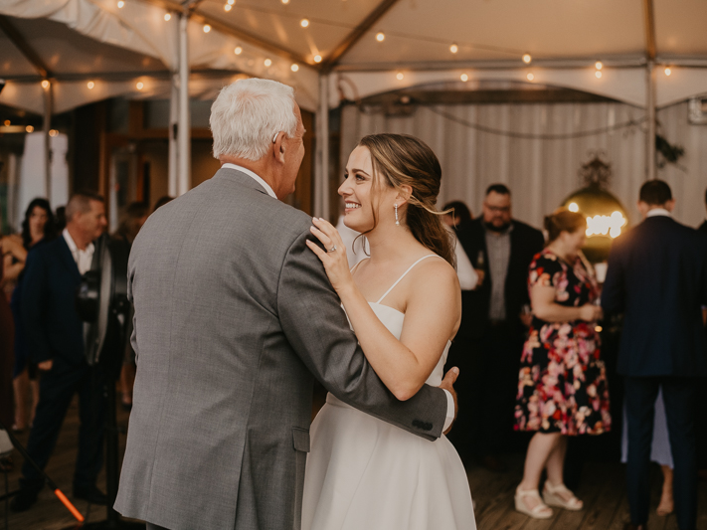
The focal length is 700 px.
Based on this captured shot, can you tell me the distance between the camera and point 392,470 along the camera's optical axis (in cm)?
164

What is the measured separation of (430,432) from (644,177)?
565 centimetres

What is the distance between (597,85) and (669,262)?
304 cm

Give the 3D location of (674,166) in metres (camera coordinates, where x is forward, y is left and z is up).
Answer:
(6.49, -2.99, 0.92)

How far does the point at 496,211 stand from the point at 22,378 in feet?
12.3

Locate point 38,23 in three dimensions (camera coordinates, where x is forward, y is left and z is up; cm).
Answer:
(605, 270, 207)

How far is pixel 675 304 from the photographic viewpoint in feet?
10.9

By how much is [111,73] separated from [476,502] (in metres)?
4.72

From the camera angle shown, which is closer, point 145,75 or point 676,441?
point 676,441

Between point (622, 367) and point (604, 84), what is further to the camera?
point (604, 84)

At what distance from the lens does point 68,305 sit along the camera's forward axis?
384 cm

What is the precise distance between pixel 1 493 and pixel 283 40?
3.73m

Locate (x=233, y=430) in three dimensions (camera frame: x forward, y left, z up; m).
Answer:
(1.31, 0.22, -0.31)

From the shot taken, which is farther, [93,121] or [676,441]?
[93,121]

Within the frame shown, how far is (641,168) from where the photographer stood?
6706 millimetres

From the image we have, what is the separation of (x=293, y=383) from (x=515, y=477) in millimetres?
3304

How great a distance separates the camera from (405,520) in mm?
1611

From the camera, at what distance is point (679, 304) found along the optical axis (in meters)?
3.32

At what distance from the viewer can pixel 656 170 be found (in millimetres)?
6350

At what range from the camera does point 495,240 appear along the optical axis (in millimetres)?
4704

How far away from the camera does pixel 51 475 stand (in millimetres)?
4284

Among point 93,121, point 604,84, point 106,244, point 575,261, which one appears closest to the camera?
point 106,244

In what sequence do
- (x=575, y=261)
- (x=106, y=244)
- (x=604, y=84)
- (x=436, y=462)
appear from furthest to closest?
(x=604, y=84) > (x=575, y=261) > (x=106, y=244) > (x=436, y=462)
